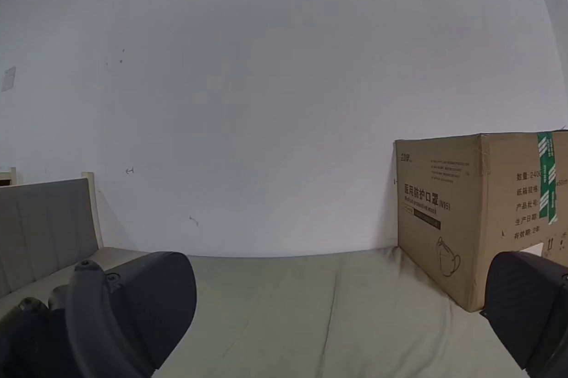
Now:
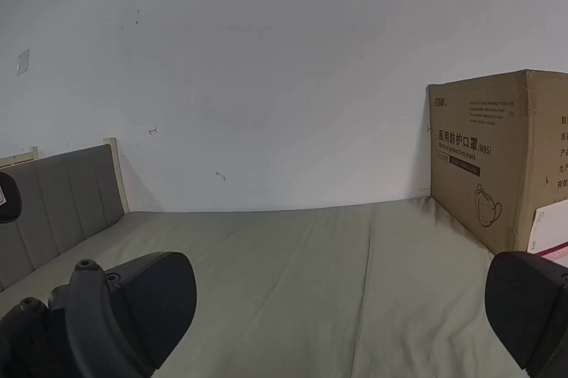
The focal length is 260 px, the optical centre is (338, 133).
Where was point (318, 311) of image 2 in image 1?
[283, 353]
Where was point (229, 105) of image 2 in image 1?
[205, 152]
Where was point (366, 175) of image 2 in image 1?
[334, 226]
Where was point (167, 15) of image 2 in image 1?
[151, 58]
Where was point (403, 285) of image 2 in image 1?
[364, 331]
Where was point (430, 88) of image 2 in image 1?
[397, 143]
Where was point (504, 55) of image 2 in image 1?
[471, 109]
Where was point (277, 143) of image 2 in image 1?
[249, 193]
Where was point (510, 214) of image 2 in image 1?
[467, 265]
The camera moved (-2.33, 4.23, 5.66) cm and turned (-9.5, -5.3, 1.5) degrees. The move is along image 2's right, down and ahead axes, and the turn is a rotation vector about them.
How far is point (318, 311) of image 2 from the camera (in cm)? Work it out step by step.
Same point in image 1: (283, 353)
Lens distortion: too large to triangulate
Depth by eye ≈ 46.4 cm
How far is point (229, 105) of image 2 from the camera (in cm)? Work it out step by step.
Same point in image 1: (205, 152)
Lens distortion: too large to triangulate
Depth by eye ≈ 103.3 cm
